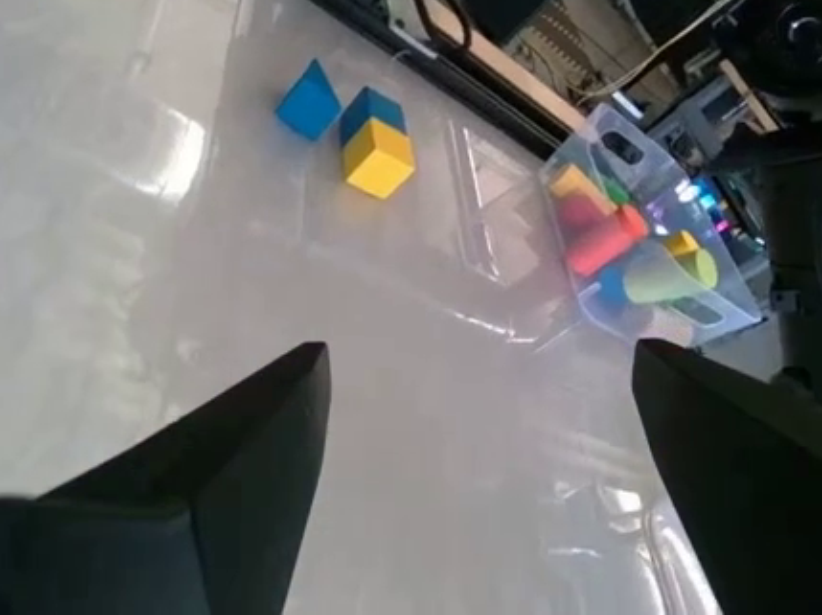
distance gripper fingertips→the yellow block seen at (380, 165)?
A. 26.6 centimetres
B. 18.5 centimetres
A
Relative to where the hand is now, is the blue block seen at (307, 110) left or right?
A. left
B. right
A
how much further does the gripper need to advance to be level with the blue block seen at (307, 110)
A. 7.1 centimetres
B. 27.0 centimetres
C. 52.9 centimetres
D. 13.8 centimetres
B
